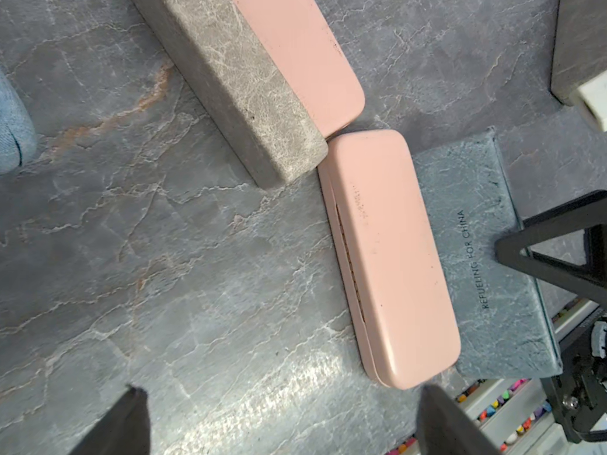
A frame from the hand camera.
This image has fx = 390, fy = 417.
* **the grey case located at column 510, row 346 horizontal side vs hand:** right
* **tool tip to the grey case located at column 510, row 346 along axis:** 14 centimeters
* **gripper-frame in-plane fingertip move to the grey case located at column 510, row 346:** 17 centimeters to the right, 13 centimeters down
